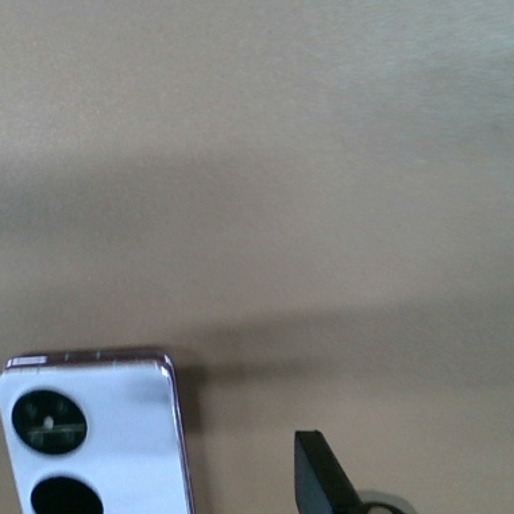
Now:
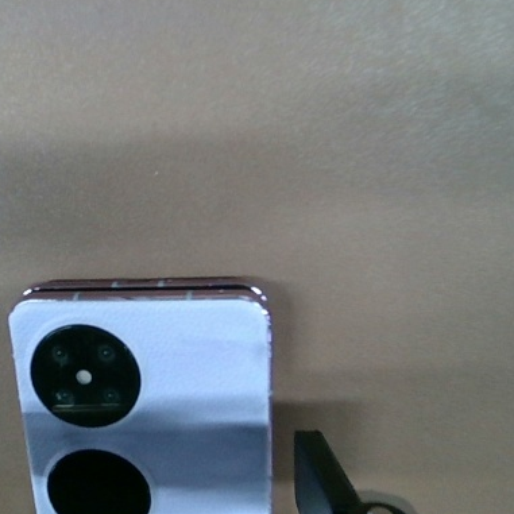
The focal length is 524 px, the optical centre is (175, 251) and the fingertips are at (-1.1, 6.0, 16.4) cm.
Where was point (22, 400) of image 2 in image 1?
[8, 441]
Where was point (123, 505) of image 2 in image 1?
[84, 513]
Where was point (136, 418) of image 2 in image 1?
[87, 452]
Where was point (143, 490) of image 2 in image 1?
[97, 502]
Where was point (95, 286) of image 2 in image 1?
[53, 358]
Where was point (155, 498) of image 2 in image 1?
[106, 507]
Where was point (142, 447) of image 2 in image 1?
[93, 472]
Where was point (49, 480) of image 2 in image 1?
[31, 497]
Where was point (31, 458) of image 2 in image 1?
[17, 481]
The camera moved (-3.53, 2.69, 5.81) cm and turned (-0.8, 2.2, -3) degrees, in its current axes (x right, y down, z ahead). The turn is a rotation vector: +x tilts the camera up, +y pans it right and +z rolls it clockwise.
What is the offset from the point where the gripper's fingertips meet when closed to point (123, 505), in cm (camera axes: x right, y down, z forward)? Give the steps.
Same point in image 1: (84, 513)
Lens distortion: small
Without the rotation = (84, 513) rotated by (0.8, -2.2, 3) degrees = (50, 500)
Shift in x = 50 − 123 = -73 px
Pixels from centre = 50 − 175 = -125 px
Depth = (focal length × move right − pixels from centre × move ahead) / shift = (524 × (-3.53) − (-125) × 5.81) / (-73) = (-1849.72 − (-726.25)) / (-73) = -1123.47 / (-73) = 15.4 cm
Right of the camera = (x − centre x) × depth / focal length = (123 − 175) × 15.4 / 524 = -1.5 cm
Down from the camera = (y − centre y) × depth / focal length = (505 − 251) × 15.4 / 524 = 7.5 cm
Offset = (right, down, depth) − fingertips = (-1.5, 7.5, 15.4) − (-1.1, 6.0, 16.4) = (-0.4, 1.5, -1.0) cm
Would closing now pinch that exact spot? maybe
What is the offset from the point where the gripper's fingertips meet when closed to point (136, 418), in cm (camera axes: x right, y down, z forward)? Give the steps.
Same point in image 1: (87, 452)
Lens distortion: small
Without the rotation = (87, 452) rotated by (0.8, -2.2, 3) degrees = (56, 440)
Shift in x = 56 − 136 = -80 px
Pixels from centre = 56 − 175 = -119 px
Depth = (focal length × move right − pixels from centre × move ahead) / shift = (524 × (-3.53) − (-119) × 5.81) / (-80) = (-1849.72 − (-691.39)) / (-80) = -1158.33 / (-80) = 14.5 cm
Right of the camera = (x − centre x) × depth / focal length = (136 − 175) × 14.5 / 524 = -1.1 cm
Down from the camera = (y − centre y) × depth / focal length = (418 − 251) × 14.5 / 524 = 4.6 cm
Offset = (right, down, depth) − fingertips = (-1.1, 4.6, 14.5) − (-1.1, 6.0, 16.4) = (0.0, -1.4, -1.9) cm
Would closing now pinch that exact spot? maybe
